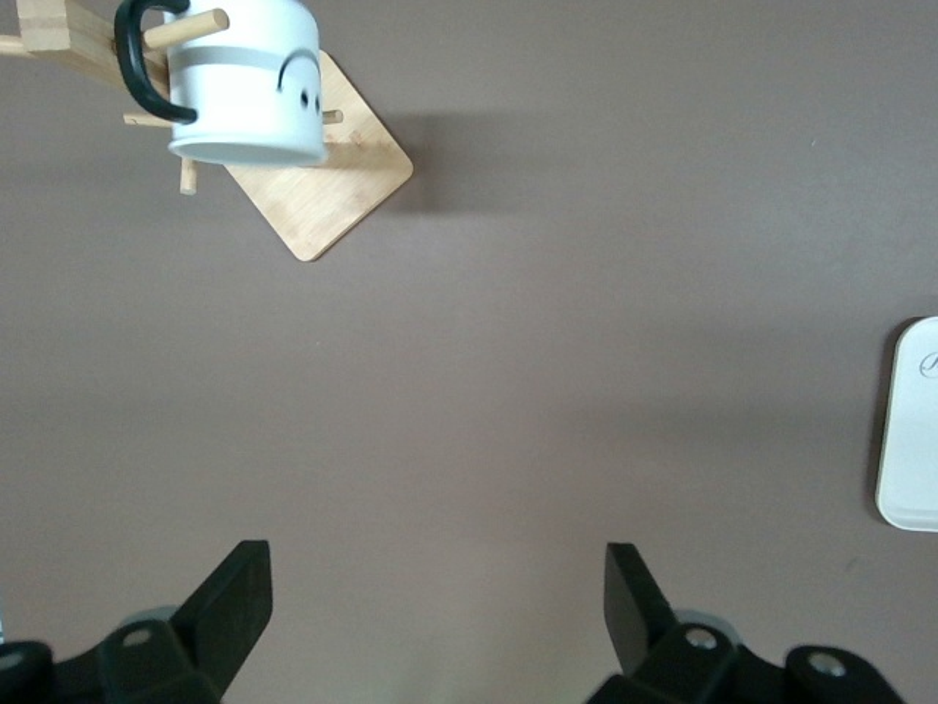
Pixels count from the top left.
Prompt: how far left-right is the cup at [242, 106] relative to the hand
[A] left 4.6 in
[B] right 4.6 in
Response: [A]

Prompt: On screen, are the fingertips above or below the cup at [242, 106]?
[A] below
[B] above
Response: [A]

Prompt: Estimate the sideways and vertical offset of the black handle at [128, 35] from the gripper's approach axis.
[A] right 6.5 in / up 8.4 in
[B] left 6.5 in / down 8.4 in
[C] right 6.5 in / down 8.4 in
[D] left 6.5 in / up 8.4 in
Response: [D]

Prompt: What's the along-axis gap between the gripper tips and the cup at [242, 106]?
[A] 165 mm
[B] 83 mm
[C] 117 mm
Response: [A]

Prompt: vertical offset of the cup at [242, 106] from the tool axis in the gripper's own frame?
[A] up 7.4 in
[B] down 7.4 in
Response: [A]

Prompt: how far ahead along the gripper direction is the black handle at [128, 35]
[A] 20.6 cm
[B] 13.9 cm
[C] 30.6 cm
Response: [B]

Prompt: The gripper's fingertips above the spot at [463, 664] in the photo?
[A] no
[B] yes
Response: [B]

